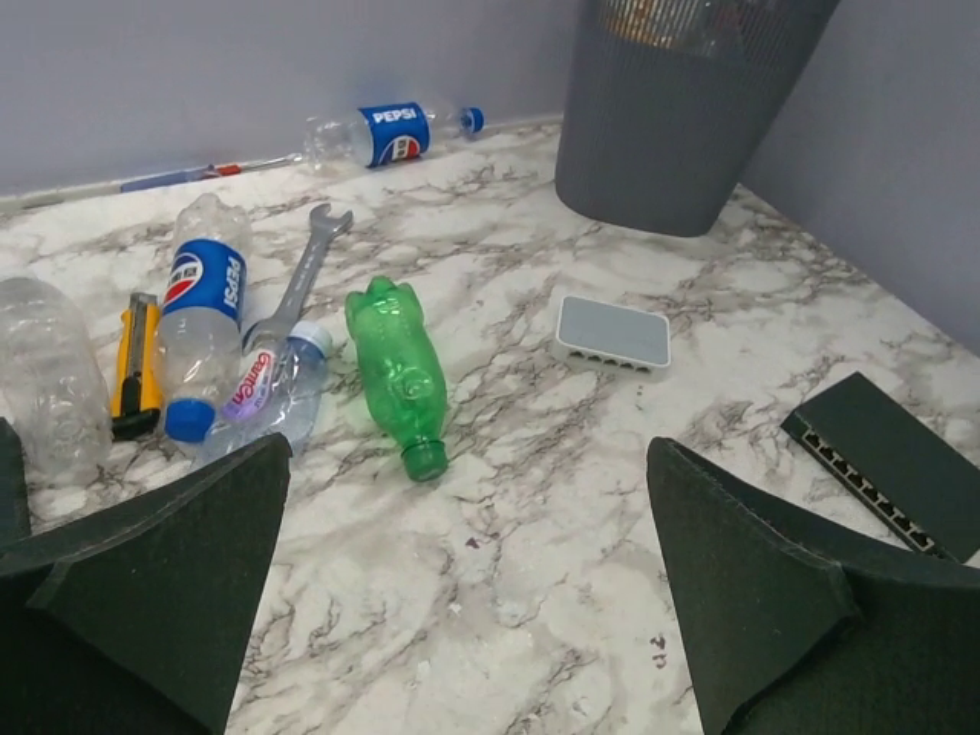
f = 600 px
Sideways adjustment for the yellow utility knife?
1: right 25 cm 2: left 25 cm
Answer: 2: left 25 cm
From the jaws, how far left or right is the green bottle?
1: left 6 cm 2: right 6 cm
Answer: 1: left 6 cm
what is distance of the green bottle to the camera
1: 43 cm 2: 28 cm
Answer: 1: 43 cm
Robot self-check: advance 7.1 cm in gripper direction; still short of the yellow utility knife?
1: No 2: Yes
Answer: 2: Yes
